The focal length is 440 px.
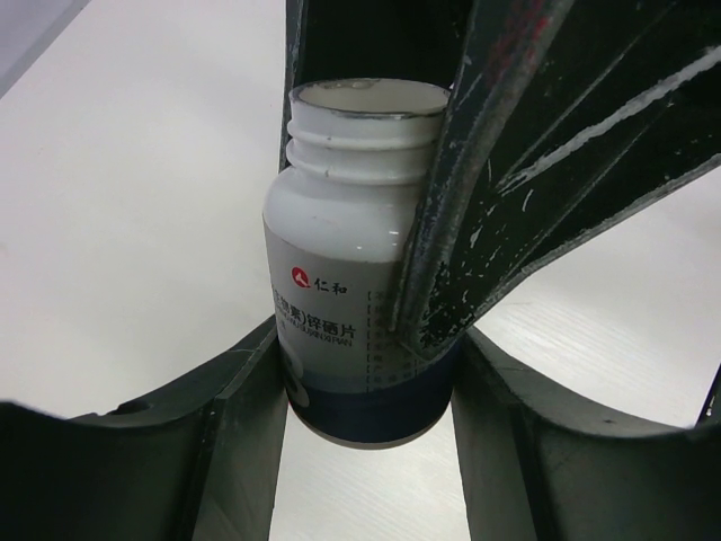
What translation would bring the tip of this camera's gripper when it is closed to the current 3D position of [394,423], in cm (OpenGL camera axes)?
(0.6, -1.8, 4.1)

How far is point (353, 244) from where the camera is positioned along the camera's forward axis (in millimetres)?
80

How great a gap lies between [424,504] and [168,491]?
1.092ft

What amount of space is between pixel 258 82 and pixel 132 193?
16.2cm

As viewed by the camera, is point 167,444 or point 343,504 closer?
point 167,444

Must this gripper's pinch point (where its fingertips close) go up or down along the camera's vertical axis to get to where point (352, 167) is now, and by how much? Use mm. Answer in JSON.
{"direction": "up", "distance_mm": 38}

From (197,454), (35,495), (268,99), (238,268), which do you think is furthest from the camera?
(268,99)

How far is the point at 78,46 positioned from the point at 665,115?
0.54 metres

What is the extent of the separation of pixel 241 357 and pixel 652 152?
9.6 cm

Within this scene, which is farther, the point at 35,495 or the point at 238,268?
the point at 238,268

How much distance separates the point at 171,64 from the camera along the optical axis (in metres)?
0.44

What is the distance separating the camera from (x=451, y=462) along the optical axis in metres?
0.35

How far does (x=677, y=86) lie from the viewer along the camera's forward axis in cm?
6.8

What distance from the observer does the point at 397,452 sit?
1.166 ft

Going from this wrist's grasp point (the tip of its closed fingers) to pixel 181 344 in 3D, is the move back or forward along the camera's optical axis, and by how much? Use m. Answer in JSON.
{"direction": "forward", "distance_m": 0.226}

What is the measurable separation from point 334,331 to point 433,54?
0.08 metres

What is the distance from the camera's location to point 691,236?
1.307 ft

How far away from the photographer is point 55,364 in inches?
14.61

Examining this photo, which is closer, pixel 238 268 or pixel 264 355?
pixel 264 355

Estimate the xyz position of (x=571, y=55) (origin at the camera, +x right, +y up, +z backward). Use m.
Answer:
(0.030, 0.031, -0.063)

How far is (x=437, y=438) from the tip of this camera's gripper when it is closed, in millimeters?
246

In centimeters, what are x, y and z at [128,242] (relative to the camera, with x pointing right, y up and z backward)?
(-21.5, 2.6, -39.6)

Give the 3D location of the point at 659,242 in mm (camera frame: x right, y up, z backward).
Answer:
(267, 26, -397)

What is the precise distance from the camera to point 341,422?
10.7 centimetres

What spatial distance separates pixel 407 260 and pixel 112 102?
0.47 meters

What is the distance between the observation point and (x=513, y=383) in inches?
3.48

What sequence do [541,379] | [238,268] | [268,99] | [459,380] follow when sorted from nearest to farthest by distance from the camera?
[541,379], [459,380], [238,268], [268,99]
